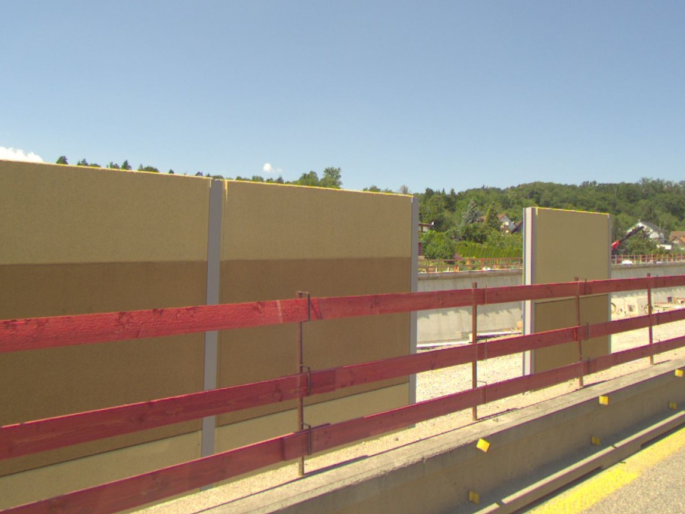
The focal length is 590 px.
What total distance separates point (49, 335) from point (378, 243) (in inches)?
253

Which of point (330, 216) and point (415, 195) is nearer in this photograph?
point (330, 216)

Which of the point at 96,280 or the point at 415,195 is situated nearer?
the point at 96,280

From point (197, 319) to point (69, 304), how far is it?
195 cm

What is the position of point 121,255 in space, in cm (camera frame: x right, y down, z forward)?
(-307, -2, 805)

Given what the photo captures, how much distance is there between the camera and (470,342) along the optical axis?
40.2 m

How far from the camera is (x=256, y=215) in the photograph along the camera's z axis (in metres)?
9.71

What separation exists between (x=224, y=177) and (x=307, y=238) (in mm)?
1973

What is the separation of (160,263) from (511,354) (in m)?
30.4

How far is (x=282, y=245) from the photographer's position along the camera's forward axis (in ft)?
33.1

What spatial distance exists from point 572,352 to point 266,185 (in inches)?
453

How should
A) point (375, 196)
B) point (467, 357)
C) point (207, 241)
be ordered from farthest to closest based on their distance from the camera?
point (467, 357), point (375, 196), point (207, 241)

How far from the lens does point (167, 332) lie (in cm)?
849

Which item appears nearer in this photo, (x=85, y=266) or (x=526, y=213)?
(x=85, y=266)

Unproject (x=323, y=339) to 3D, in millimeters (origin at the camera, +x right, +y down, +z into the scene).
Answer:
(-365, 1429, 10733)

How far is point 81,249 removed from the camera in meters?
7.64

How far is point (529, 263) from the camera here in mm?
16345

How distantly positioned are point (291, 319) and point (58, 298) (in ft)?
13.0

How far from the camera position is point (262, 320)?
9.77 m

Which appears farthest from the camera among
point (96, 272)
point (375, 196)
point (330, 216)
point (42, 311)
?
point (375, 196)

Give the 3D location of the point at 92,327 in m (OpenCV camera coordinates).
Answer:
(-3.35, 0.91, 7.72)

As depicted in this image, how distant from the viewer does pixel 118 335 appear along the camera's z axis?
7.99 m

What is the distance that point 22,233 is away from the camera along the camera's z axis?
23.3ft
